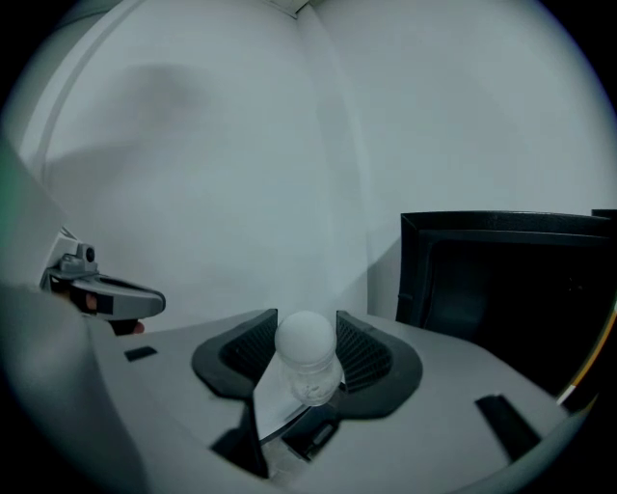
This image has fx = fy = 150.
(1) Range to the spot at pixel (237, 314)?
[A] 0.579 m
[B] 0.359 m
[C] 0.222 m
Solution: [B]
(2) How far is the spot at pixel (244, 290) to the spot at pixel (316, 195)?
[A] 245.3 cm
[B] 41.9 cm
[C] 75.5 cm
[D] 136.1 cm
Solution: [B]
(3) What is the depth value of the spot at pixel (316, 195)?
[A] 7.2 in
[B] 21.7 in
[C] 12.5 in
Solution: [B]
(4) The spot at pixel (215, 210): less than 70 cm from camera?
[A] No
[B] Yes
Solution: [B]
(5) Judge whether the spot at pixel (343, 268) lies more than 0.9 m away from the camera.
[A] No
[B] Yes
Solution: [A]
